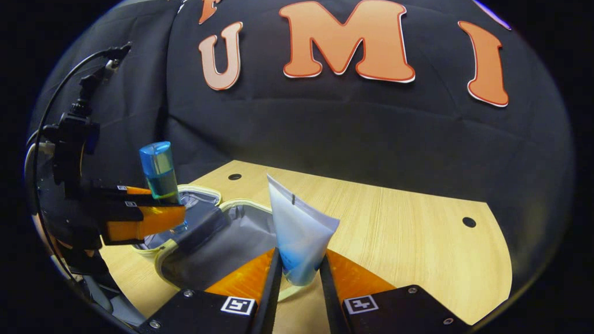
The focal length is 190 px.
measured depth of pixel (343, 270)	10.1 centimetres
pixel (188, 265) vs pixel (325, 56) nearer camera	pixel (188, 265)
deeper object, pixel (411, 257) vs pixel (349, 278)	pixel (411, 257)
